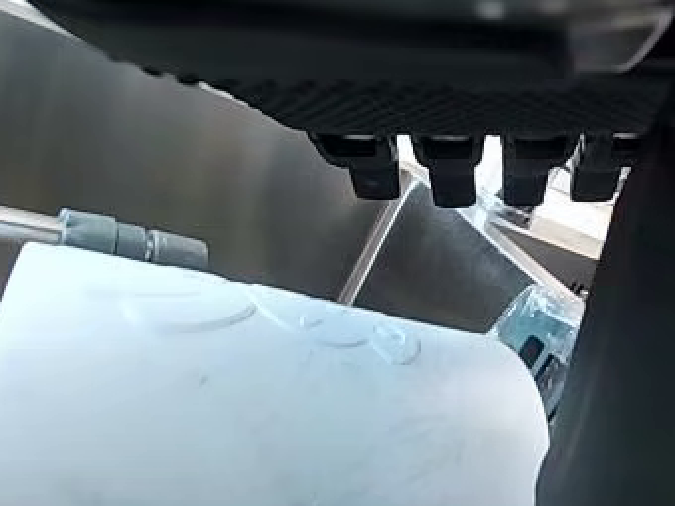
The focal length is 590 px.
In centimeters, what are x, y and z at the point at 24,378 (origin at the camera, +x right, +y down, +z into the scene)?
(-3.8, 1.6, 8.5)

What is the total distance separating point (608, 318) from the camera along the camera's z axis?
2.29 inches

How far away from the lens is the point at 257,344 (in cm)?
9.7

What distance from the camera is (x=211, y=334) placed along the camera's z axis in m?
0.094

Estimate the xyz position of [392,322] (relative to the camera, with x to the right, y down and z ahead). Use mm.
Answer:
(11, 14, 119)

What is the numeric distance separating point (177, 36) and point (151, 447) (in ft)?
0.175

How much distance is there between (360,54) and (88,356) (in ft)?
0.185

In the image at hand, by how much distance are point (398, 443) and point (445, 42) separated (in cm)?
6.7

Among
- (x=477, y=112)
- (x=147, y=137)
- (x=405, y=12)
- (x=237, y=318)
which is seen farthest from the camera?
(x=147, y=137)

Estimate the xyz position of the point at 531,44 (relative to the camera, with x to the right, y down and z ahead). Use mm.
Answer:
(16, -18, 50)

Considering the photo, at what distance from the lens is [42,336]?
0.287ft

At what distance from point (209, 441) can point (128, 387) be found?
1.3 centimetres

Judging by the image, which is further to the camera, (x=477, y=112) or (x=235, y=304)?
(x=235, y=304)

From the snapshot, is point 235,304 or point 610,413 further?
point 235,304

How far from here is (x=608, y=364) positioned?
0.190 feet

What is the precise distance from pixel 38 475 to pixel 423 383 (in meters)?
0.058

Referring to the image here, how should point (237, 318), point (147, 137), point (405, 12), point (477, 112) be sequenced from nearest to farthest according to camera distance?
point (405, 12), point (477, 112), point (237, 318), point (147, 137)

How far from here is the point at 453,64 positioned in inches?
2.11

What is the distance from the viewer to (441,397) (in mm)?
107

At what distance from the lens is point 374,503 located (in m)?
0.091

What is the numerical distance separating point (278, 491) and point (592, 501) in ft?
0.148

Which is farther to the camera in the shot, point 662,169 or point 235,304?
point 235,304

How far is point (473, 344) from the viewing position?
123 millimetres
